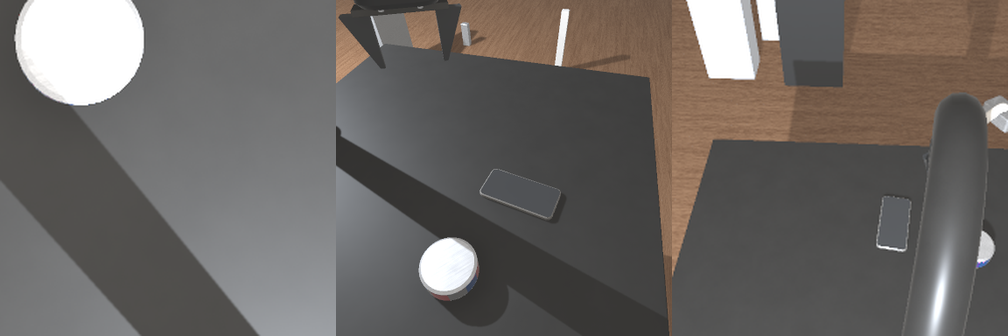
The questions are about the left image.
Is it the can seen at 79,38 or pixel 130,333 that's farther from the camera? Pixel 130,333 is more distant.
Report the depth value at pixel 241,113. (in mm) Its depth is about 428 mm.
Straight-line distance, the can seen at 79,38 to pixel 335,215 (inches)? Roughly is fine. Roughly 9 in.
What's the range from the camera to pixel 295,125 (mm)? Approximately 438 mm.
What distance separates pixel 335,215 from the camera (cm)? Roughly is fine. Looks like 45 cm.
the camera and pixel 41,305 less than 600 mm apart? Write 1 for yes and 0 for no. 1
